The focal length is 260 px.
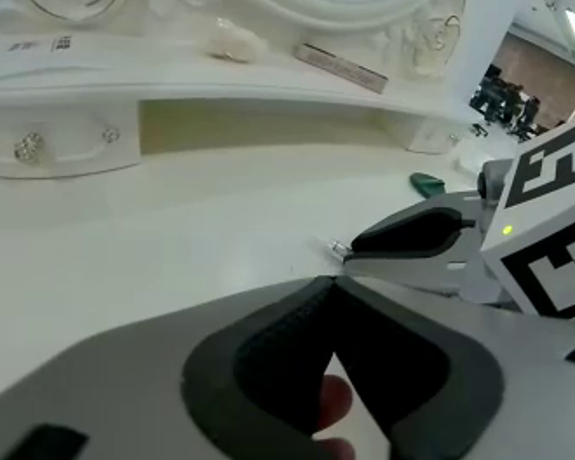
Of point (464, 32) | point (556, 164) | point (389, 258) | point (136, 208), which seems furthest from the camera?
point (464, 32)

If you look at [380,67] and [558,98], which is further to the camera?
[558,98]

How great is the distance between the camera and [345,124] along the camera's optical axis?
0.405 m

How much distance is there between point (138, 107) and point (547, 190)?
0.898 feet

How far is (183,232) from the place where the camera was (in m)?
0.212

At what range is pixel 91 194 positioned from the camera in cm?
20.7

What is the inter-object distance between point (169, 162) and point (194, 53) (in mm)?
116

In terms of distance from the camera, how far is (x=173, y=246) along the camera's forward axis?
0.202 meters

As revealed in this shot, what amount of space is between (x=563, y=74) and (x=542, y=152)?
5575 millimetres

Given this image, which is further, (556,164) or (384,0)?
(384,0)

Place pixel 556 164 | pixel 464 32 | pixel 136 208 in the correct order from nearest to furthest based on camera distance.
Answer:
pixel 556 164
pixel 136 208
pixel 464 32

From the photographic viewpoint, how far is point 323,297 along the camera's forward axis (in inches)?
4.13

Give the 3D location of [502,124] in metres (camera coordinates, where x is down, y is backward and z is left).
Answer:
(-1.723, -3.583, -3.957)

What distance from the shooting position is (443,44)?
338mm

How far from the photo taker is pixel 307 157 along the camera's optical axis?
12.53 inches

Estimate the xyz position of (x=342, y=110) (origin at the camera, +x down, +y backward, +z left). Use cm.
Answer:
(-19.8, -40.2, -9.0)

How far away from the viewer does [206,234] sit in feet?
0.710

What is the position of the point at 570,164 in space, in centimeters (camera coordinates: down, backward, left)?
(-1.8, -7.1, -11.7)

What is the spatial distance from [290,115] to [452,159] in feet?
1.045

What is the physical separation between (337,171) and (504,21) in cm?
67.5

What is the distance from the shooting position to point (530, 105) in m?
3.111

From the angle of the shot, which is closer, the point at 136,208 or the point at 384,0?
the point at 136,208

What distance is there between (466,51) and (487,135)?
439.6 cm
